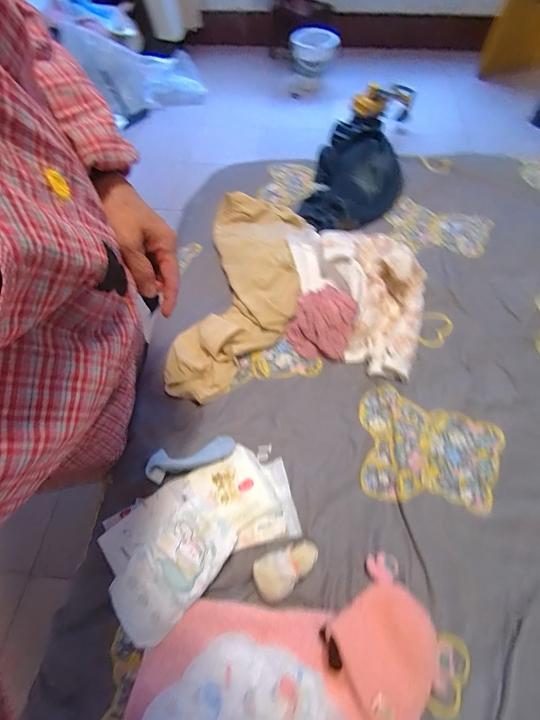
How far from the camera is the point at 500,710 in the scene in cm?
43.6

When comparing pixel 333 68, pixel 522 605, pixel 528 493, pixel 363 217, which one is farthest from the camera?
pixel 333 68

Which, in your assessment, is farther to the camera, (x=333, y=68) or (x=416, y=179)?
(x=333, y=68)

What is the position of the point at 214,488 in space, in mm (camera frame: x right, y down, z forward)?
(-94, 220, 567)

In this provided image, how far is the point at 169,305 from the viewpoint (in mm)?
370

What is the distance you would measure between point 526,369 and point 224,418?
0.610 meters

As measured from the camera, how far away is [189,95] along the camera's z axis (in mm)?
2130

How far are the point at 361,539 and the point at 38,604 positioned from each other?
2.769ft

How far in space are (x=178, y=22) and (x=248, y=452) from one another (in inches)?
107.45

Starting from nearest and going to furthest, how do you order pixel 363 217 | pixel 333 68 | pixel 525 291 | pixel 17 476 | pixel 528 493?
pixel 17 476 → pixel 528 493 → pixel 525 291 → pixel 363 217 → pixel 333 68

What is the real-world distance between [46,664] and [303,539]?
0.420 meters

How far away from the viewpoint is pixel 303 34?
1.931m

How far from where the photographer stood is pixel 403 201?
916mm

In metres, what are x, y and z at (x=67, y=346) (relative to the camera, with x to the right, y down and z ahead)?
(-0.145, -0.009, 0.241)

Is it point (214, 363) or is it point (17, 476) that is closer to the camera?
point (17, 476)

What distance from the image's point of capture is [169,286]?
360 millimetres

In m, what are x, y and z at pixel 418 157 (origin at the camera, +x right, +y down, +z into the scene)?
(0.426, -0.581, 0.984)

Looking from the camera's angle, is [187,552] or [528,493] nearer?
[187,552]

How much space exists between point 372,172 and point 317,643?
3.381ft

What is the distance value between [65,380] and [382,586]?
20.45 inches

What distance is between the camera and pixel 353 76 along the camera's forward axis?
190.4 cm

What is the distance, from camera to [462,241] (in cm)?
83.7

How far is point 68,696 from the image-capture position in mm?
465
